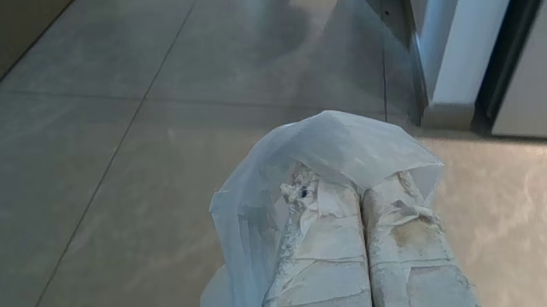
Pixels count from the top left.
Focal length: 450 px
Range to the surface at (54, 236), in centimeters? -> 93.5cm.
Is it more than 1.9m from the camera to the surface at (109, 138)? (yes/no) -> No.
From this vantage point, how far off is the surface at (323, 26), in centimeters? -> 144.5cm.
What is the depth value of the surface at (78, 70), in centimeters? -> 133.7cm.
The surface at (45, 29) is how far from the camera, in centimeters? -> 148.2cm.
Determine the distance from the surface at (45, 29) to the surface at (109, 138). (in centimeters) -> 58.8cm.
